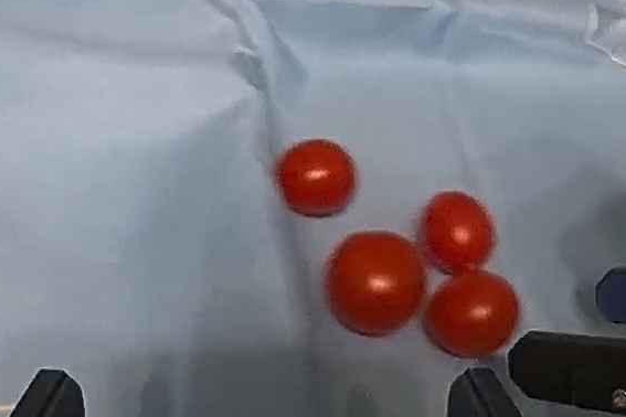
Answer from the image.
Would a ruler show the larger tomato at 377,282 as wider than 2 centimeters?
Yep.
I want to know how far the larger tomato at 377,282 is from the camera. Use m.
About 0.197 meters from the camera.
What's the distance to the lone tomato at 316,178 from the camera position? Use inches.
The lone tomato at 316,178 sits about 9.1 inches away.
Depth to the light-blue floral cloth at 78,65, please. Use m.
0.244 meters from the camera.
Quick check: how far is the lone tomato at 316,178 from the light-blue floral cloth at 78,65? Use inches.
Around 3.9 inches.
